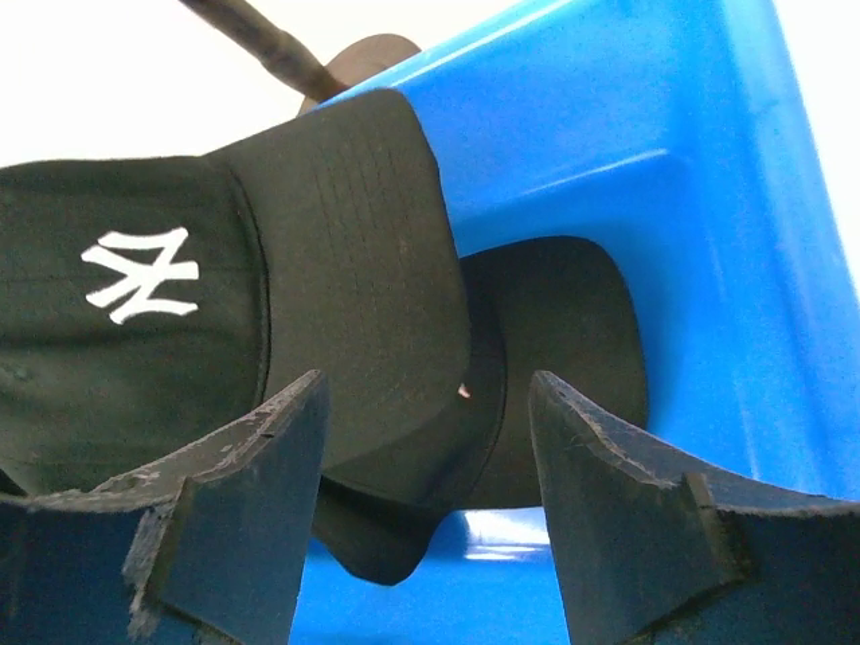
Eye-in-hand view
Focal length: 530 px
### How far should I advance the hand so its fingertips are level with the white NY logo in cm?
Roughly 4.9 cm ahead of the tips.

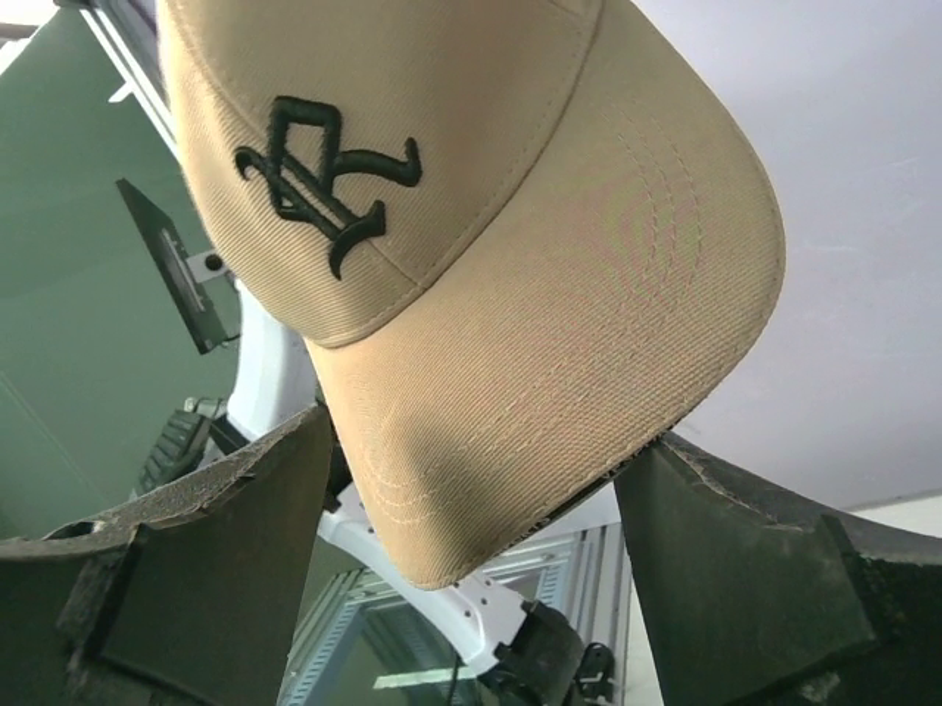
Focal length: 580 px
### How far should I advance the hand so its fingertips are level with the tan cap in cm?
Roughly 3.9 cm ahead of the tips.

